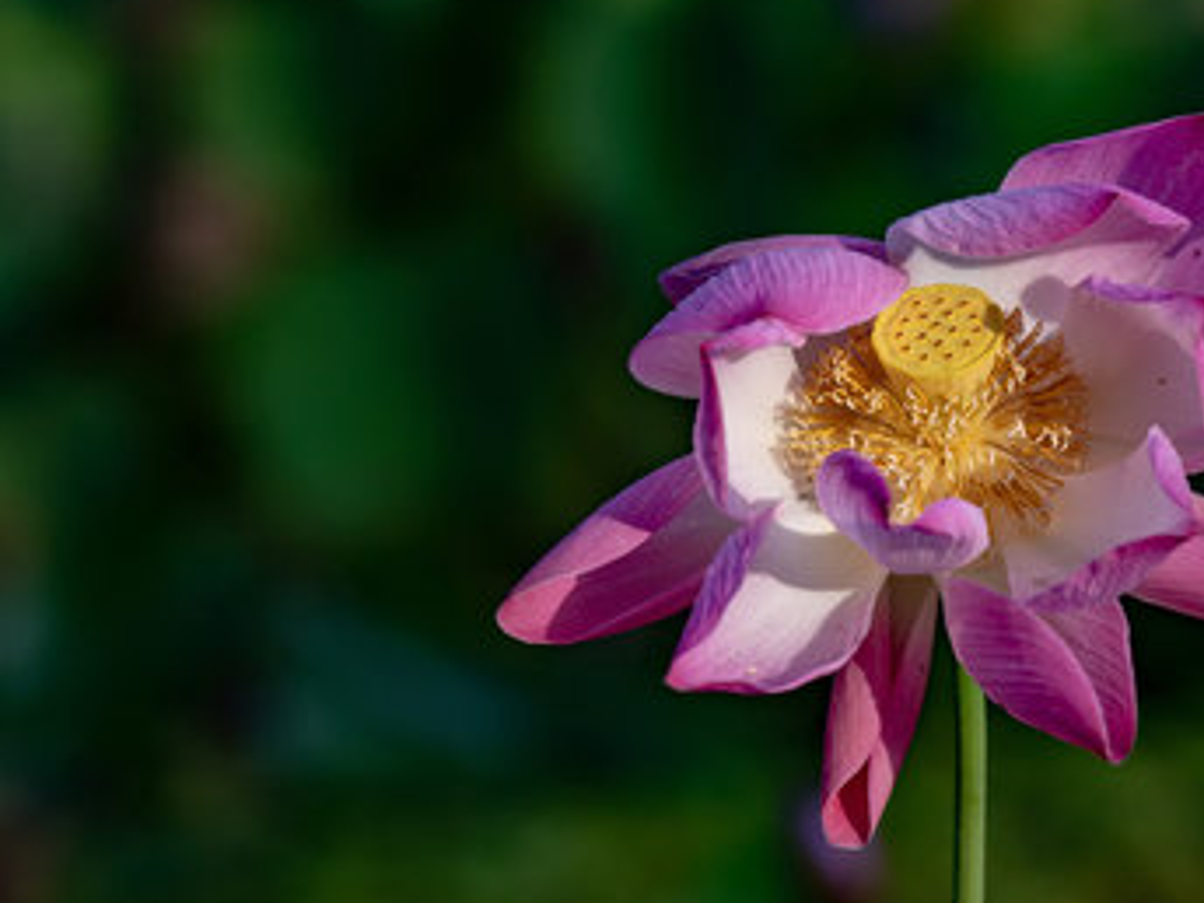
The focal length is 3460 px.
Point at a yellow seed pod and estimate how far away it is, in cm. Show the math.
Position in the image: (939, 337)
Endpoints: (873, 337), (1002, 334)
Span in the image = √((1002 − 873)² + (337 − 334)²) = 129 px
Real span ≈ 2.7 cm
Distance = focal length × real span / span in the image = 3460 × 2.7 / 129 = 72.4 cm
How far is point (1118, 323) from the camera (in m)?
0.725
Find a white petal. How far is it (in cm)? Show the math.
Position in the image: (778, 610)
Endpoints: (670, 680), (866, 554)
Span in the image = √((866 − 670)² + (680 − 554)²) = 233 px
Real span ≈ 4.7 cm
Distance = focal length × real span / span in the image = 3460 × 4.7 / 233 = 69.8 cm
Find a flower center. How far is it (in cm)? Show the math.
Position in the image: (943, 407)
Endpoints: (792, 390), (1086, 421)
Span in the image = √((1086 − 792)² + (421 − 390)²) = 296 px
Real span ≈ 6.3 cm
Distance = focal length × real span / span in the image = 3460 × 6.3 / 296 = 73.6 cm
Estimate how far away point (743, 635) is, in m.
0.687
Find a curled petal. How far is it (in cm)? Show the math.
Position in the image: (1037, 243)
Endpoints: (890, 250), (1184, 232)
Span in the image = √((1184 − 890)² + (250 − 232)²) = 295 px
Real span ≈ 6.0 cm
Distance = focal length × real span / span in the image = 3460 × 6.0 / 295 = 70.4 cm
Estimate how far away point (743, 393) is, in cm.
72.2
